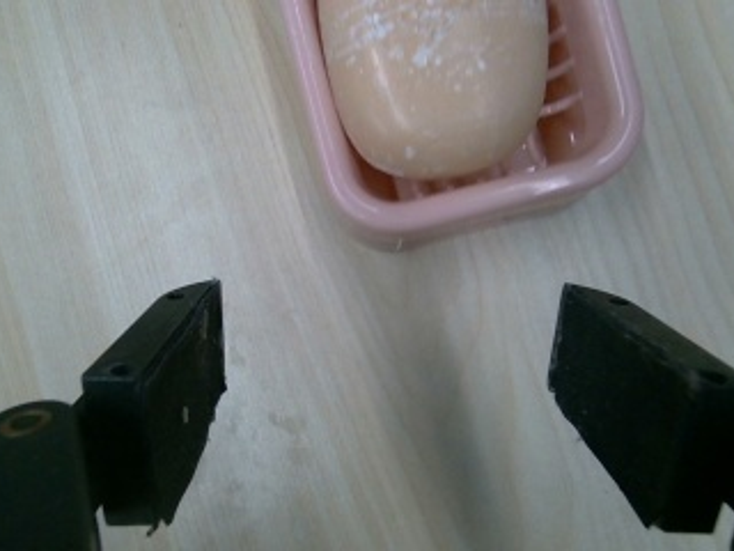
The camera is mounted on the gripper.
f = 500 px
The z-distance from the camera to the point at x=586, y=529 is 16 centimetres.
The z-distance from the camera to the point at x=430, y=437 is 16 centimetres.
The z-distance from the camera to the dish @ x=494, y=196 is 13 centimetres.
